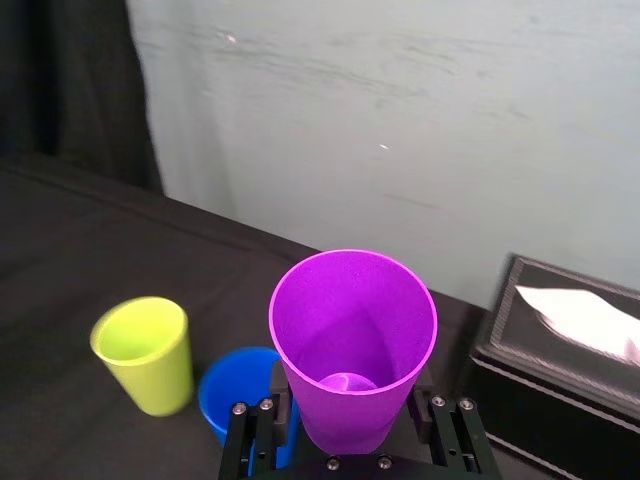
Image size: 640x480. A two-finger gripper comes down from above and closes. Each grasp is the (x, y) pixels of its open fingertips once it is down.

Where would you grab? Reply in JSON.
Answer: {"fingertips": [[91, 379], [203, 330]]}

